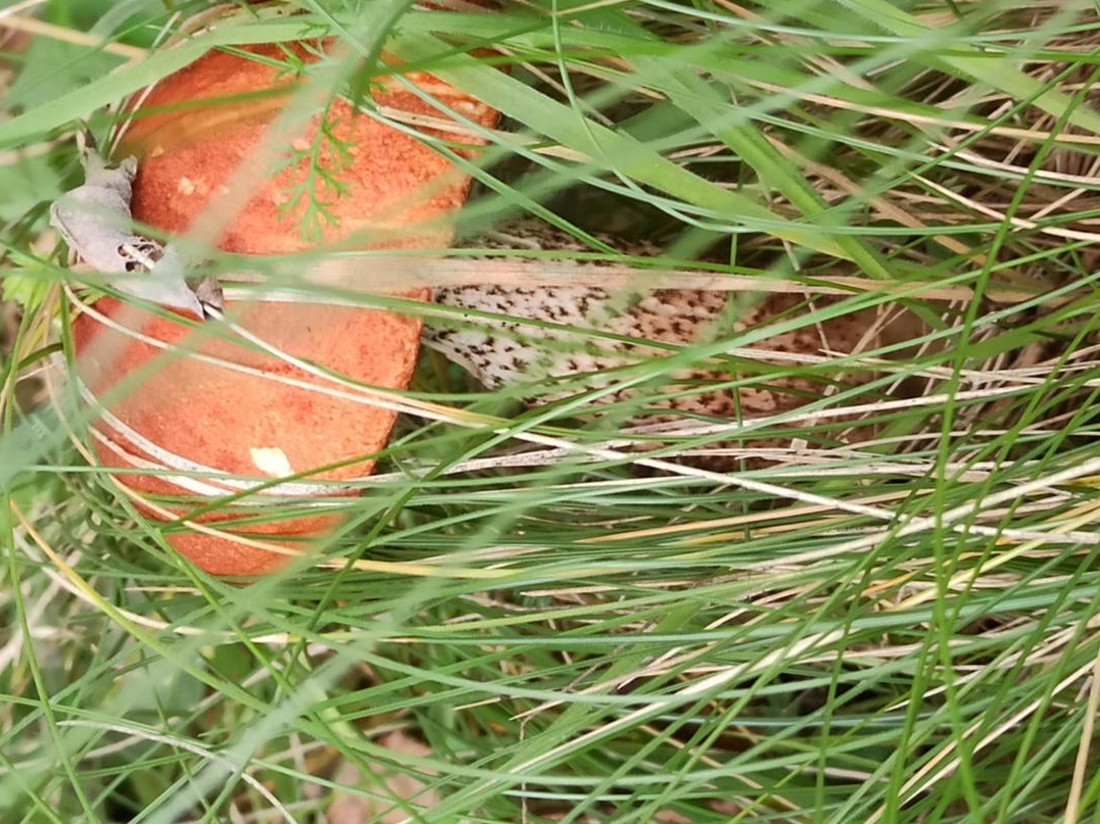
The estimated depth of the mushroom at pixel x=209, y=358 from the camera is 254 mm.
